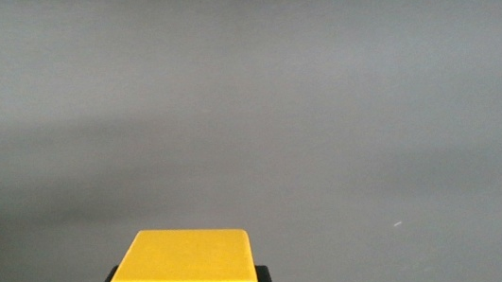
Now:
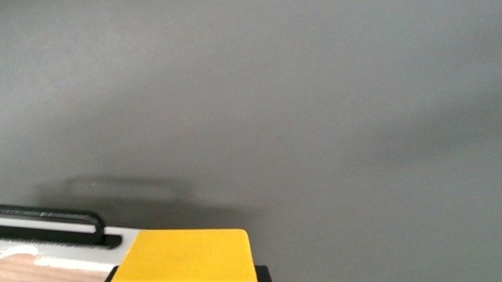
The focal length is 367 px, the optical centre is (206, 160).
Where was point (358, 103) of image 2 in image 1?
[105, 224]
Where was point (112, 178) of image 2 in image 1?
out of view
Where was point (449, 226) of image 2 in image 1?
out of view
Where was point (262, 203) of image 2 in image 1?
out of view
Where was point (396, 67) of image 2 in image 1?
[142, 204]
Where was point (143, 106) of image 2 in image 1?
out of view
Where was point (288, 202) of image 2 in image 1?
out of view
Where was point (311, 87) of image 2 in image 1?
[64, 199]
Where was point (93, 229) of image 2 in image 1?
out of view
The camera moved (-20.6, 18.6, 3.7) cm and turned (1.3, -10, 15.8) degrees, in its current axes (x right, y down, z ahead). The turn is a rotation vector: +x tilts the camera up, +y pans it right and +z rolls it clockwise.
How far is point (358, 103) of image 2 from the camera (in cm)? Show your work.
In image 1: (105, 224)
Lens distortion: small
With the camera's turn undone = (105, 224) rotated by (-1.3, 10, -15.8) degrees = (192, 247)
Disparity in x = 192 - 358 = -166 px
Pixels from centre = 192 - 206 = -14 px
Depth = (focal length * move right - pixels from centre * move ahead) / disparity = (367 * (-20.6) - (-14) * 3.7) / (-166) = (-7560.2 - (-51.8)) / (-166) = -7508.4 / (-166) = 45.2 cm
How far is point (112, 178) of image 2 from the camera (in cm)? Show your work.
In image 1: out of view, so can't triangulate
Depth ~ 51.3 cm
